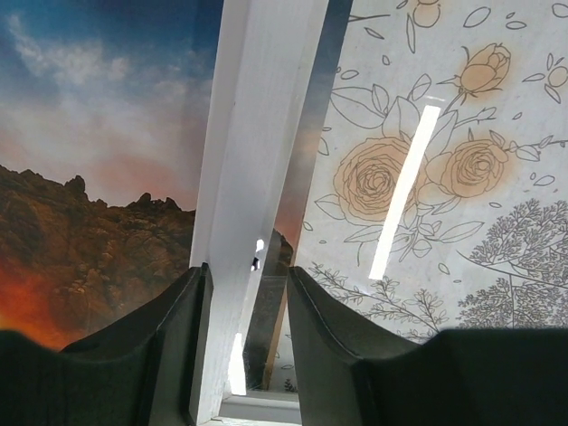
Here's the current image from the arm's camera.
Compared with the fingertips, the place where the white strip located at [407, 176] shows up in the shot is higher.
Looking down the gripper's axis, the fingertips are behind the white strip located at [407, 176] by 4 cm.
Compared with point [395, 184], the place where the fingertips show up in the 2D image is lower.
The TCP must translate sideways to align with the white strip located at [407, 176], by 7 cm to the right.
